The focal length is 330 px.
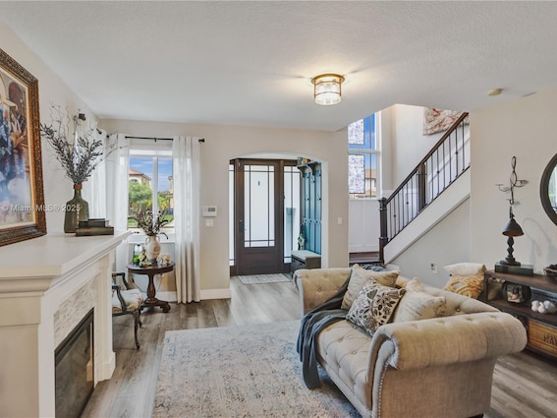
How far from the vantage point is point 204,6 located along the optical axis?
6.27 ft

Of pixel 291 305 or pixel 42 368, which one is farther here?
pixel 291 305

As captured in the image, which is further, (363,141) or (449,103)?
(363,141)

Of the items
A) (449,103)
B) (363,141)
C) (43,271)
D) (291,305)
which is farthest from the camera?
(363,141)

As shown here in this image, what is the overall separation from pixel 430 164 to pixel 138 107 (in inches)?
209

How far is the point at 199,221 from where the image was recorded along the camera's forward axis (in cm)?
477

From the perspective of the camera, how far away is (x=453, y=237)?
4976mm

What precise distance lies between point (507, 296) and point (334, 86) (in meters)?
2.76

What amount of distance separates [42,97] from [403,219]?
6.10 metres

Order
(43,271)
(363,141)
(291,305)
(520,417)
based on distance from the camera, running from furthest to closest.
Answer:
(363,141), (291,305), (520,417), (43,271)

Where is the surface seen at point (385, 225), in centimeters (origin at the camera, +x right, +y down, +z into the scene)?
(202, 32, 633)

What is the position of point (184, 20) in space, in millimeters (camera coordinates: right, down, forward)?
(-594, -1185, 2061)

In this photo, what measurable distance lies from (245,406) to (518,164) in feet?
12.0

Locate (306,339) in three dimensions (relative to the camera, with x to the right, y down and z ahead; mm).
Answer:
(227, 1057, 2684)

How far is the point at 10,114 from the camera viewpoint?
2.04 m

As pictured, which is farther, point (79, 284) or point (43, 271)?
point (79, 284)

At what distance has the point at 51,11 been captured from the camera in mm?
1946

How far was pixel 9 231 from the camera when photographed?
75.3 inches

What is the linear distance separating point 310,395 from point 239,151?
3469mm

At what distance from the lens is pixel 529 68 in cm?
288

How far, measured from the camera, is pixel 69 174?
102 inches

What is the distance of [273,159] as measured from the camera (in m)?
6.60

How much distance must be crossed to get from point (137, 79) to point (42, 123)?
35.5 inches
